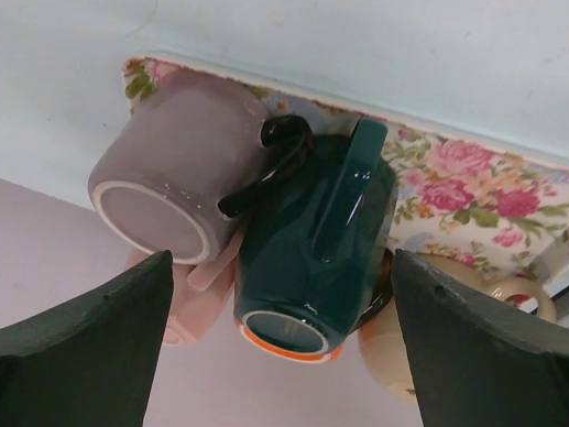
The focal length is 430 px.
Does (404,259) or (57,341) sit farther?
(404,259)

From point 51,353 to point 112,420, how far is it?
3.4 centimetres

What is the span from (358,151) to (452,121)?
5.8 centimetres

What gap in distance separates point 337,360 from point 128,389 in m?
0.382

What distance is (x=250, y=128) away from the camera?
244 mm

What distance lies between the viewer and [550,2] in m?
0.170

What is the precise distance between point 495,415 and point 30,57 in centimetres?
33.7

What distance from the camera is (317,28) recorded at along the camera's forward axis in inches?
8.28

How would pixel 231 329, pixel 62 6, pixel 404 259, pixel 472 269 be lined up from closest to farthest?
pixel 404 259
pixel 62 6
pixel 472 269
pixel 231 329

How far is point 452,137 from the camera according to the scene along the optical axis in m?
0.222

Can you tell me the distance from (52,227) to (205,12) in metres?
0.376

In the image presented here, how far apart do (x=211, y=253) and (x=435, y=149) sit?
0.140 metres

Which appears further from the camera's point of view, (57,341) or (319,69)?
(319,69)

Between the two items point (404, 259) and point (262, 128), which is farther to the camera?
point (262, 128)

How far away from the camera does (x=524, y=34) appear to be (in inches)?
7.20

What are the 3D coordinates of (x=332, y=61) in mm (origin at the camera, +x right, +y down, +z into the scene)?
(25, -80, 222)

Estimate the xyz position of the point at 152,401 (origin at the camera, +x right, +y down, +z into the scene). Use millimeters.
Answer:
(-126, 180, 414)

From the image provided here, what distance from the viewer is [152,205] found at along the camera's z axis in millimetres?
220

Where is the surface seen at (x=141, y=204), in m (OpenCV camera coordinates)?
(-0.074, -0.005, 0.223)

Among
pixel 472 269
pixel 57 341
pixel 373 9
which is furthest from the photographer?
pixel 472 269

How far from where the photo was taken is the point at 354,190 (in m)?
0.215

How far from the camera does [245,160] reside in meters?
0.237

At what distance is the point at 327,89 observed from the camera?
0.781 feet
